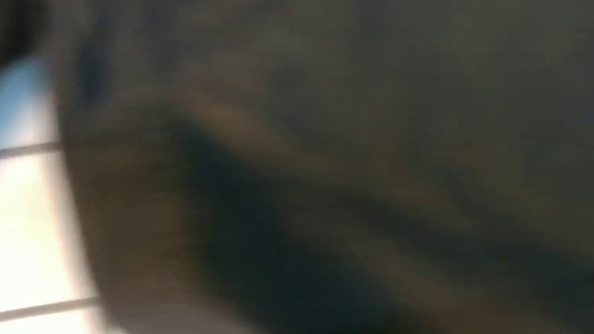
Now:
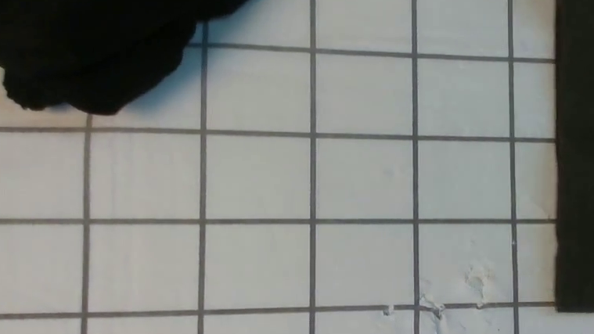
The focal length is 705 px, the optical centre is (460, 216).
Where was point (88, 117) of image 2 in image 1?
out of view
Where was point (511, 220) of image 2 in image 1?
out of view
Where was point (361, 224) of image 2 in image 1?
out of view
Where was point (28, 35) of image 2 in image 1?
out of view
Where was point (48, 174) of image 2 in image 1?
out of view
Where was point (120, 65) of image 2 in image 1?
out of view
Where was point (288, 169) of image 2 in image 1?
out of view
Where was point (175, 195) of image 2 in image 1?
out of view
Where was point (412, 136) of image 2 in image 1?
out of view
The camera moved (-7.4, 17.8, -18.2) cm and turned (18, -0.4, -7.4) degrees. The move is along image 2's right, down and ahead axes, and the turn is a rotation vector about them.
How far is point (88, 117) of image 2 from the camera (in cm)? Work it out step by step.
In image 1: out of view, so can't triangulate
Estimated depth ≈ 31.0 cm
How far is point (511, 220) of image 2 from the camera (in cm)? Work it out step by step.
In image 1: out of view, so can't triangulate
Estimated depth ≈ 33.9 cm
